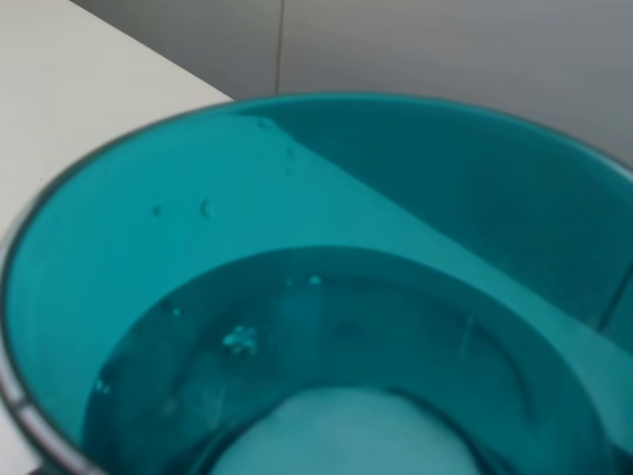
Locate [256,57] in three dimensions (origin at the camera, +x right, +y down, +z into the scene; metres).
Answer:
(-0.058, -0.168, 0.563)

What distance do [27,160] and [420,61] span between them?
295 millimetres

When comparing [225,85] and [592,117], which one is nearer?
[592,117]

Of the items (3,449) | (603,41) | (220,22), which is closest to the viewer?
(3,449)

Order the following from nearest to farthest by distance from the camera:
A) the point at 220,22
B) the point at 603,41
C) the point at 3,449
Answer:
the point at 3,449 → the point at 603,41 → the point at 220,22

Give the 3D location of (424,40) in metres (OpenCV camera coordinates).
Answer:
(0.082, -0.154, 0.471)

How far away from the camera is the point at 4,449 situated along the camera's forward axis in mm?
220

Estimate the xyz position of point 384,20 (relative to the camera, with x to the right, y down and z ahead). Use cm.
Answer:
(5.2, -17.4, 48.2)

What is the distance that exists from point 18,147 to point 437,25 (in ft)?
1.005

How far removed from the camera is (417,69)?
0.483 metres

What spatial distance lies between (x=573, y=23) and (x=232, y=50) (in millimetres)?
305

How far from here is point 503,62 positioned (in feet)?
1.460

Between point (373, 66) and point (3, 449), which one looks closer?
point (3, 449)

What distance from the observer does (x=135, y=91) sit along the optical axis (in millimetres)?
443

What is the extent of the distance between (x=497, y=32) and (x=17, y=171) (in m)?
0.333

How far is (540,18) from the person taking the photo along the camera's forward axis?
415 millimetres

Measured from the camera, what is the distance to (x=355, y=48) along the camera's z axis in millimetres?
508

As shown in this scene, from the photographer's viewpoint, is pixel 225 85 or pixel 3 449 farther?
pixel 225 85

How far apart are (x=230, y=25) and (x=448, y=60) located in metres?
0.212

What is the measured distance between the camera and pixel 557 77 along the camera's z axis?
0.427 metres

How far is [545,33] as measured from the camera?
418 mm

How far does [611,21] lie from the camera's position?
387 mm

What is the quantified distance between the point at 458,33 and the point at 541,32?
0.061 metres
